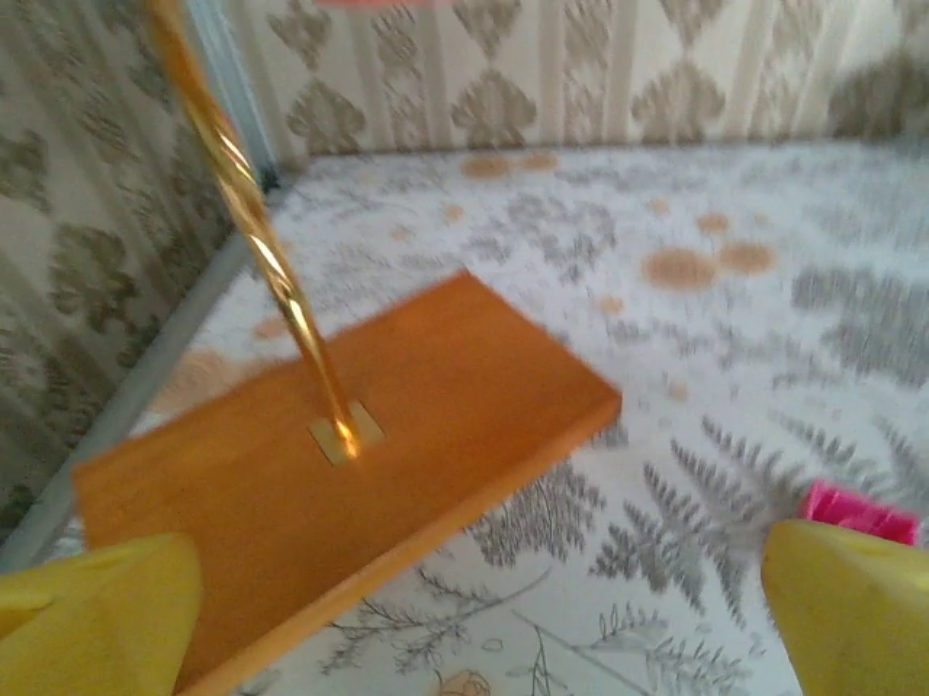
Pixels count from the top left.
**Question:** If the image were rotated 90 degrees counterclockwise, would the orange slab seen at <437, 421> be below or above the gold rod seen at <263, 261>?
A. below
B. above
**Answer:** B. above

**Question:** If I want a cropped picture showing the orange slab seen at <437, 421> without the gold rod seen at <263, 261>, should I cut from the right or left side?
A. left
B. right
**Answer:** A. left

